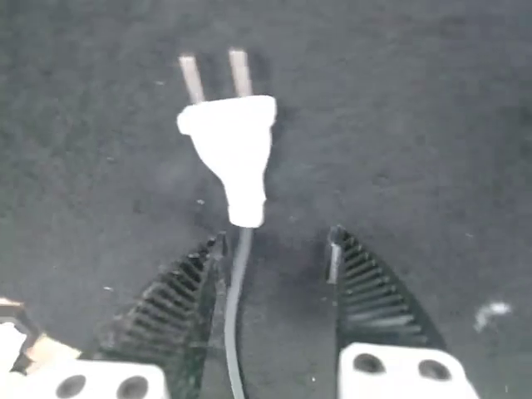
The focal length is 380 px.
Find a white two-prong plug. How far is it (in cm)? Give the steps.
Position in the image: (229, 129)
Edge pixels: (190, 136), (271, 139)
Size in the image = sqrt((271 - 190)^2 + (139 - 136)^2) = 81 px
Real size ≈ 2.3 cm
Distance = focal length * real size / size in the image = 380 * 2.3 / 81 = 10.8 cm
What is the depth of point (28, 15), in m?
0.100
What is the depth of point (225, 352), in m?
0.155
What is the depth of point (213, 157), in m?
0.111
